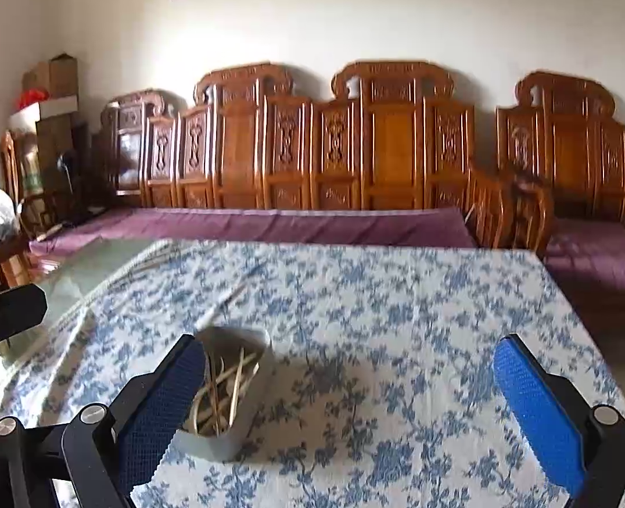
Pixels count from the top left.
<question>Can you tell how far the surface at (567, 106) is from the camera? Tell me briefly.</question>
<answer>Depth: 1.159 meters.</answer>
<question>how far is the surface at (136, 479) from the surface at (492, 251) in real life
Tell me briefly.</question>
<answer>Roughly 0.898 meters in a straight line.</answer>
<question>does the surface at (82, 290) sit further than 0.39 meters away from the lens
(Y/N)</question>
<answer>Y</answer>
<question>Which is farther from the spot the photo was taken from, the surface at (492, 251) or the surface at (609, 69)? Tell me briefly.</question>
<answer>The surface at (609, 69) is the more distant one.</answer>
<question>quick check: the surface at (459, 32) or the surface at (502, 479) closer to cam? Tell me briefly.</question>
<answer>The surface at (502, 479), I think.</answer>
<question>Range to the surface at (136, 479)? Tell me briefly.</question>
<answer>Depth: 0.069 meters.</answer>
